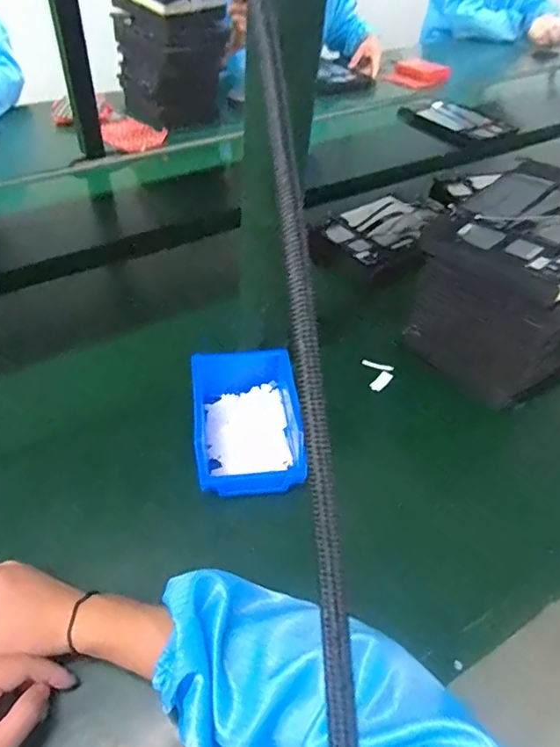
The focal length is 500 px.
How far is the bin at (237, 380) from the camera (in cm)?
53.5
